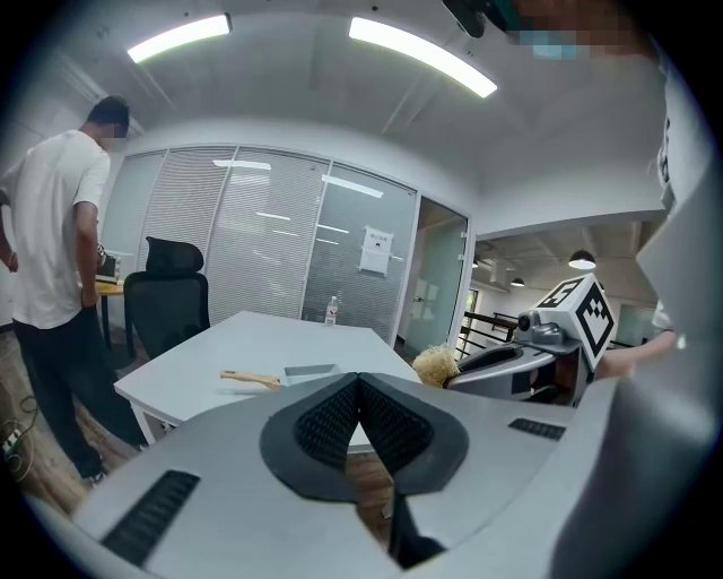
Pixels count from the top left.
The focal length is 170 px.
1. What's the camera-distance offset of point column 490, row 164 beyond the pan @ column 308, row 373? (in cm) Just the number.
131.2
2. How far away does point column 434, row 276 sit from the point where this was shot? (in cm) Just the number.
242.5
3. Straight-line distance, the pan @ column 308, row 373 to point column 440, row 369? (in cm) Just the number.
51.3
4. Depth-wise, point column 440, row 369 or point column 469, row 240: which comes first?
point column 440, row 369
